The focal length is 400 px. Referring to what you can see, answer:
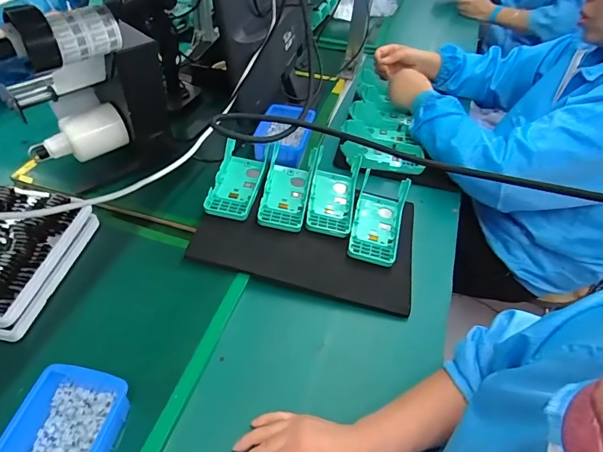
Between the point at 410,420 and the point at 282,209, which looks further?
the point at 282,209

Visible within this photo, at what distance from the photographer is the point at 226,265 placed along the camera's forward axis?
1.915 ft

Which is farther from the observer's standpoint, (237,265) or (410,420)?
(237,265)

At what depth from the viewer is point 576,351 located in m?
0.274

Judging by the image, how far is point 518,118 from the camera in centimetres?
95.4

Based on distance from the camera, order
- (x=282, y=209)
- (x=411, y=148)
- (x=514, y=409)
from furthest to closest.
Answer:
(x=411, y=148), (x=282, y=209), (x=514, y=409)

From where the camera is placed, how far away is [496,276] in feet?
3.266

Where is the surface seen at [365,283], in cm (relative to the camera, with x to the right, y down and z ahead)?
(9.5, 8.7, 60.9)

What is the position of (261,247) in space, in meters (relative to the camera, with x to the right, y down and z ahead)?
(-0.065, 0.035, 0.622)

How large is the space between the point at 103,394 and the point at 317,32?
1.139 m

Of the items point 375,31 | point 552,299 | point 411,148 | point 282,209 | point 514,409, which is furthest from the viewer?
point 375,31

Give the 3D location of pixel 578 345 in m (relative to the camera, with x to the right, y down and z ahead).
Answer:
(0.183, 0.080, 0.276)

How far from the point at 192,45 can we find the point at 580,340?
117.0cm

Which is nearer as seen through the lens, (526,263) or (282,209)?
(282,209)

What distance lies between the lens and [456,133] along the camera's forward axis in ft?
2.570

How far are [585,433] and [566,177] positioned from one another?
0.771 m

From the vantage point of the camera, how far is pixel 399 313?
1.900 feet

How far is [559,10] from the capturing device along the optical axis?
140.3 cm

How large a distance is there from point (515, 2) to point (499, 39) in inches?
4.58

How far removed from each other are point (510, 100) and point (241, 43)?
2.398ft

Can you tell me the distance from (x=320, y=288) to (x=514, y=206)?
1.501ft

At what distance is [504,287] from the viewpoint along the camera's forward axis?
100.5cm

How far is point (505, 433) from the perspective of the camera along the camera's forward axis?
28.2 centimetres
